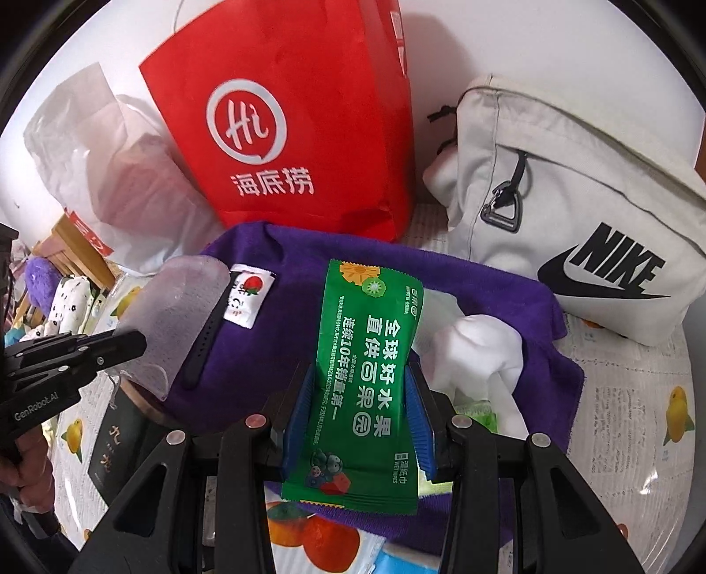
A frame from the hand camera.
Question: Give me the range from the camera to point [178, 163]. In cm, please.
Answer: 29 cm

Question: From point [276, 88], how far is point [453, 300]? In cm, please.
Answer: 21 cm

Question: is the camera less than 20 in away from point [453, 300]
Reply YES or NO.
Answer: YES

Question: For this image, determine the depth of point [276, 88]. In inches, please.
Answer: 6 in

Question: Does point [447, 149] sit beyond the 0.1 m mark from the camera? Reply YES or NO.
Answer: YES

